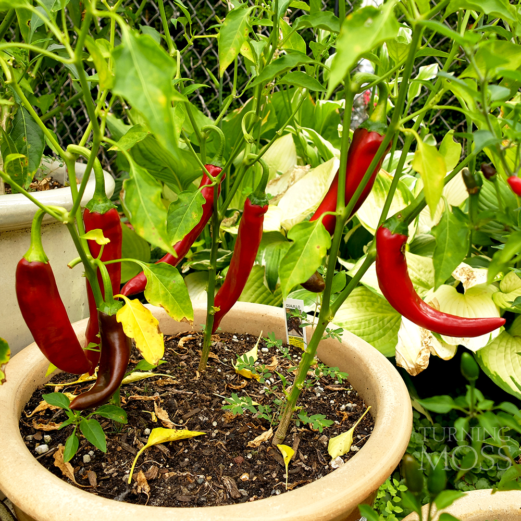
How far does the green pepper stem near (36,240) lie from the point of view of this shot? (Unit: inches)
26.3 in

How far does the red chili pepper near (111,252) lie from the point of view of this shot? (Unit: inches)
28.8 in

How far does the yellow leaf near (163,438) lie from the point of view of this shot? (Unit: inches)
29.9 in

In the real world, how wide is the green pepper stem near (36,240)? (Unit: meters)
0.009 m

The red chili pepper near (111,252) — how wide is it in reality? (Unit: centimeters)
3.0 cm

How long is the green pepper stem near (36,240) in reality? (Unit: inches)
1.8 in

